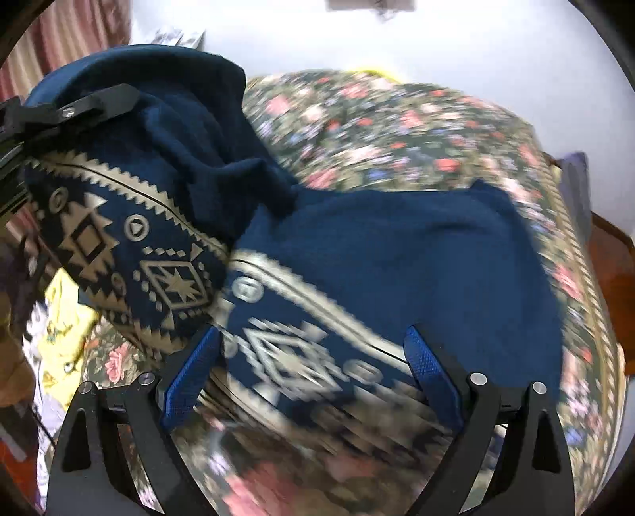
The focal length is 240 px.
Of point 473,291 and point 356,97, the one farther from the camera is point 356,97.
Looking at point 241,61 and point 465,375, the camera sits closer to point 465,375.
In this image, the depth of point 208,339 is roughly 92 mm.
Judging by eye, point 129,382 is 191 mm from the camera.
The picture puts point 413,64 at a depth of 782 mm.
Between point 356,97 and point 465,375, the distance is 513 mm.
The 3D distance between point 413,64 and point 208,339 comes to 1291 mm.
